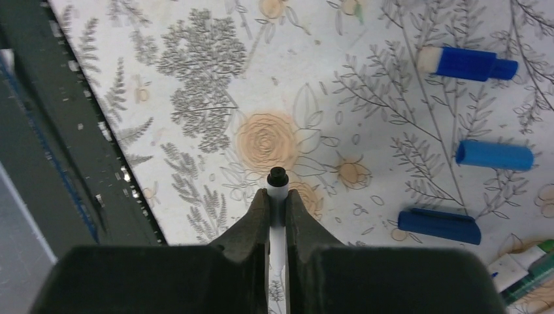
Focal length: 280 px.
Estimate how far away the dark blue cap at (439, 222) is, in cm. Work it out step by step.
Physical size: about 1.4 cm
Opposite edges: (437, 237), (442, 212)
Apparent size = sqrt((442 - 437)^2 + (237 - 212)^2) = 25 px
Distance from the camera = focal length * physical size / apparent size = 280 * 1.4 / 25 = 15.7 cm
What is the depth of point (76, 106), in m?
0.205
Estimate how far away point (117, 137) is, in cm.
20.4
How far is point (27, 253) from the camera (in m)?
0.269
